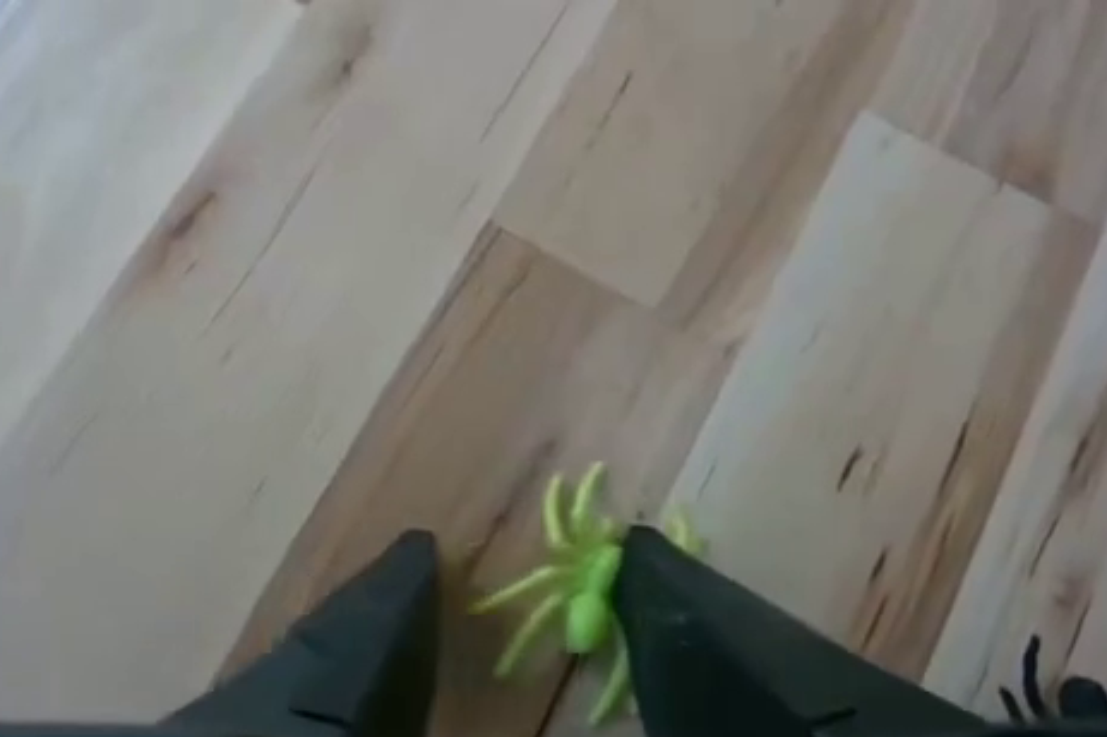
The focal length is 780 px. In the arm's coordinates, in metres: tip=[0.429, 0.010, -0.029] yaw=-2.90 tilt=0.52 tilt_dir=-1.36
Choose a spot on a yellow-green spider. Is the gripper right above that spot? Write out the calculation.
Yellow-green spider: pixel (572, 589)
Spot straight below the gripper: (540, 573)
Gap right in the picture ≈ 0.001 m
Gap up in the picture ≈ -0.002 m
Picture right, in the arm's axes = (cos(yaw), sin(yaw)) = (cos(-2.90), sin(-2.90)) = (-0.971, -0.239)
Picture up, in the arm's axes = (-sin(yaw), cos(yaw)) = (0.239, -0.971)
Move = gap right × picture right + gap up × picture up = 0.001 × (-0.971, -0.239) + (-0.002) × (0.239, -0.971) = (-0.001, 0.002) m
Goal = tip + move = (0.429, 0.010) + (-0.001, 0.002) = (0.428, 0.012) m
Length of the move = √((-0.001)² + 0.002²) = 0.002 m
Lined up (within 0.02 m)? 0.002 < 0.02, so yes
